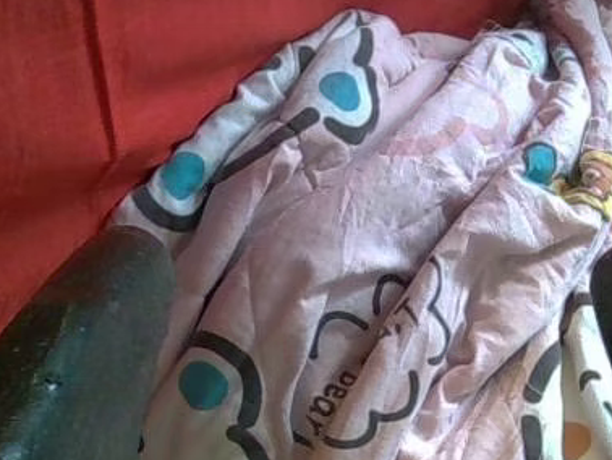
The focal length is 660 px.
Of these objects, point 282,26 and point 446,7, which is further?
point 446,7

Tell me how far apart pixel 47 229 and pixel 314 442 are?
0.166 meters

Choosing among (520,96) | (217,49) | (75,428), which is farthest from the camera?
(520,96)

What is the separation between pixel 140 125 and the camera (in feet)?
0.868

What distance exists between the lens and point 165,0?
9.07 inches

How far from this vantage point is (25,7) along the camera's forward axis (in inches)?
7.03

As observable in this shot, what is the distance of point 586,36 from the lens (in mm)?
545

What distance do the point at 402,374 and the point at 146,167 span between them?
0.164 m

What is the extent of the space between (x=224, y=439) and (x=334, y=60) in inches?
8.53

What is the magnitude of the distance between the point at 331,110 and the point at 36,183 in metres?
0.173

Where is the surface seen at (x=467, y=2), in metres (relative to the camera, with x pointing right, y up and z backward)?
(0.135, 0.191, -0.543)

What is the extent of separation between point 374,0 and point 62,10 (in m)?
0.279

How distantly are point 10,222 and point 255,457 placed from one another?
17.2cm

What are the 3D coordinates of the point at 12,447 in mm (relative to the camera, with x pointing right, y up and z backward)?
(-26, -19, -59)

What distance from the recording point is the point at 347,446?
0.319 metres

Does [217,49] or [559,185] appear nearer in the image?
[217,49]

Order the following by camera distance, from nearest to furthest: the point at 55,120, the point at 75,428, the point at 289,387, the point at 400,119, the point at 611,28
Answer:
the point at 75,428
the point at 55,120
the point at 289,387
the point at 400,119
the point at 611,28

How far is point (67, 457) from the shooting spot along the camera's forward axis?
66 mm

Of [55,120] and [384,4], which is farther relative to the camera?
[384,4]

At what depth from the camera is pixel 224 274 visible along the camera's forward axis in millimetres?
343

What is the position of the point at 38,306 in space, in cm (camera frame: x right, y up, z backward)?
(-3.1, -0.9, -7.6)

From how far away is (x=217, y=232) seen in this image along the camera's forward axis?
13.36 inches

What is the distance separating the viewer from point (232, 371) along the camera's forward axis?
33.5 cm
